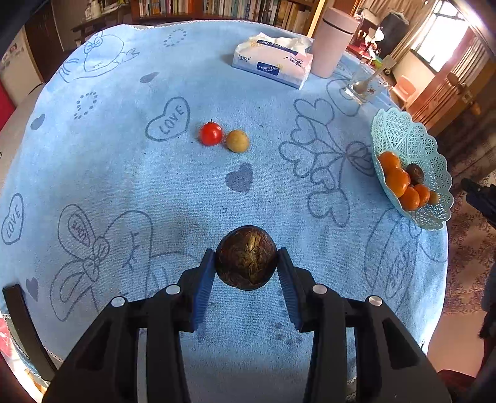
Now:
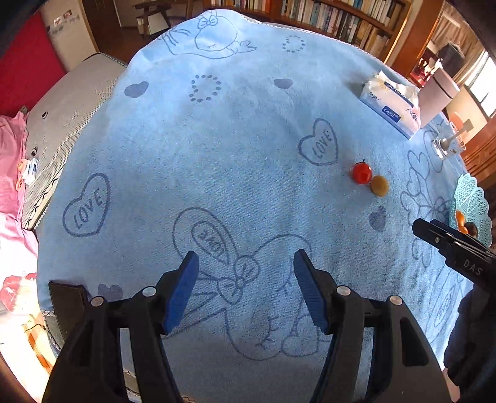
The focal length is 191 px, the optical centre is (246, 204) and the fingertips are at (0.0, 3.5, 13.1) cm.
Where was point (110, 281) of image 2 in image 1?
[30, 276]
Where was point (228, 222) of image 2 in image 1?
[88, 211]
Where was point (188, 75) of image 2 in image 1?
[74, 98]
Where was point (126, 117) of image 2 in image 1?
[31, 146]
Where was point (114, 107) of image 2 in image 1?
[24, 140]
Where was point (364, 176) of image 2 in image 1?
[212, 136]
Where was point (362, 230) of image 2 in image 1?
[214, 193]
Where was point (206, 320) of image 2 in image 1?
[80, 298]
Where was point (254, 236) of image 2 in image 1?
[103, 219]
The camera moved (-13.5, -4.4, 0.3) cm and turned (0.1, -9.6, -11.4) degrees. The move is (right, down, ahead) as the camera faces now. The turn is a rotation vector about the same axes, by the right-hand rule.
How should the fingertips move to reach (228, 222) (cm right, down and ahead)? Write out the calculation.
Match in image 1: (88, 211)
Lens distortion: too large to triangulate
Depth by eye ≈ 19.2 cm
Right of the camera = (x − centre x) × depth / focal length = (228 − 246) × 19.2 / 191 = -1.8 cm
Down from the camera = (y − centre y) × depth / focal length = (222 − 204) × 19.2 / 191 = 1.8 cm
Offset = (right, down, depth) − fingertips = (-1.8, 1.8, 19.2) − (0.0, 3.5, 13.1) = (-1.8, -1.7, 6.1) cm
Between the fingers? no
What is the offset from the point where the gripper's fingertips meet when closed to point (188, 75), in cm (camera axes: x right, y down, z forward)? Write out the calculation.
Match in image 1: (74, 98)
Lens distortion: too large to triangulate
Depth by eye ≈ 23.2 cm
Right of the camera ≈ -8.8 cm
Down from the camera ≈ -19.6 cm
Offset = (right, down, depth) − fingertips = (-8.8, -19.6, 23.2) − (0.0, 3.5, 13.1) = (-8.8, -23.1, 10.1) cm
Between the fingers? no
